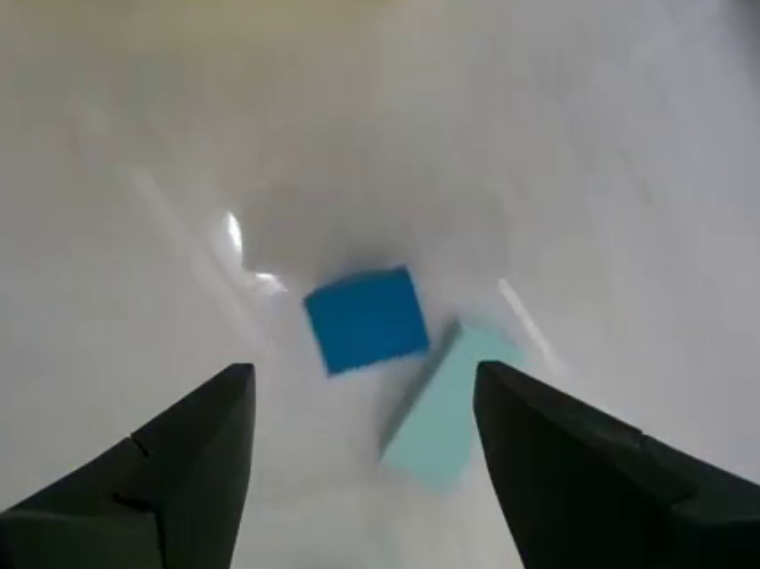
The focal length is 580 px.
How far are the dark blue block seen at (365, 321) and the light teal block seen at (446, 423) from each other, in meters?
0.053 m

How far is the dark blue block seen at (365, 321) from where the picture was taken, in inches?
8.1 in

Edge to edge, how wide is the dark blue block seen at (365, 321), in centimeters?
3.9 cm

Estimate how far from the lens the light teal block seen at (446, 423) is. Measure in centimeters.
22.1 cm

